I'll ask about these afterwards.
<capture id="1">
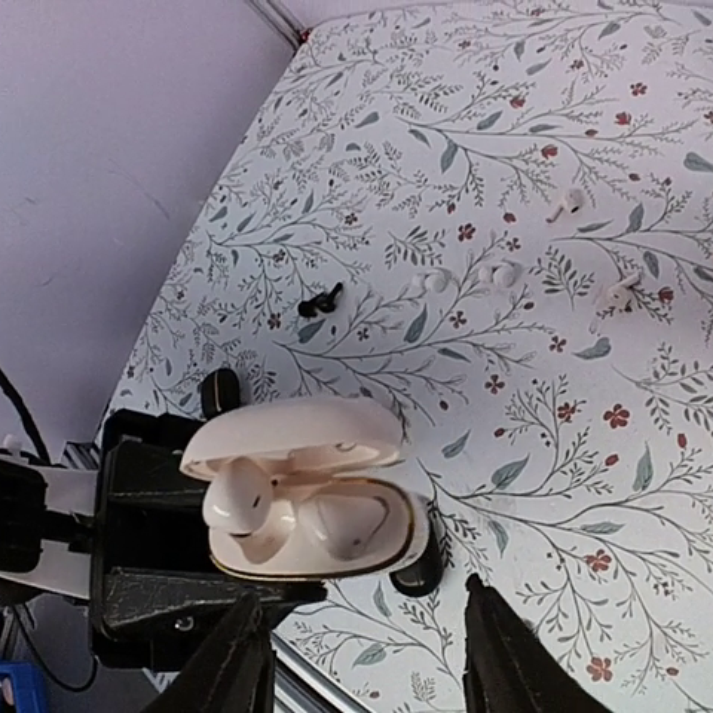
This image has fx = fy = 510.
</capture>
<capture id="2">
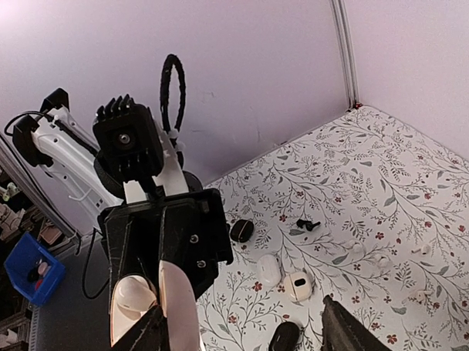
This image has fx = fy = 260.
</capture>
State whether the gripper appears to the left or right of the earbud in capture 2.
right

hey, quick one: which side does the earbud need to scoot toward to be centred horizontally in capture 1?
right

